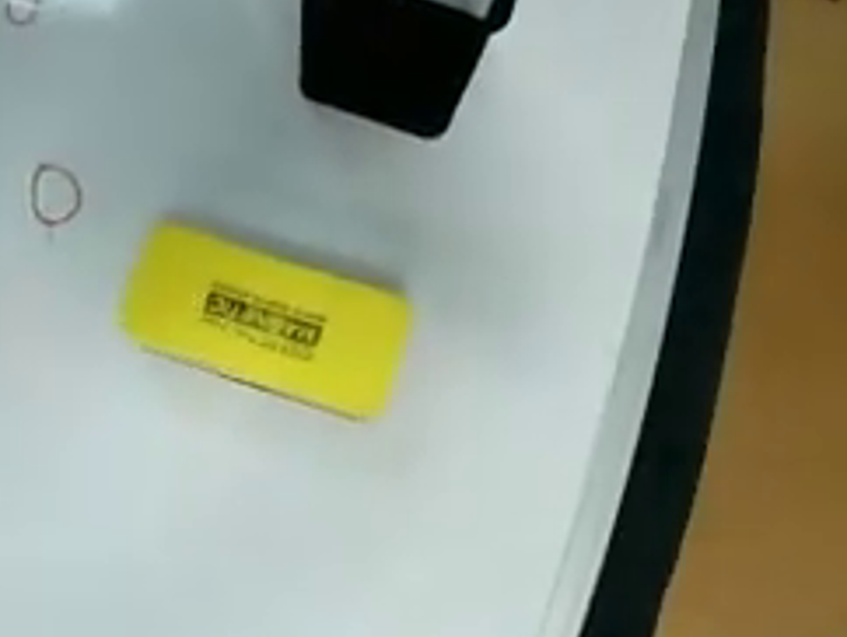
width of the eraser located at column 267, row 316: 5 cm
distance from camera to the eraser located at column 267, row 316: 27 cm
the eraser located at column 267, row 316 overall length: 11 cm
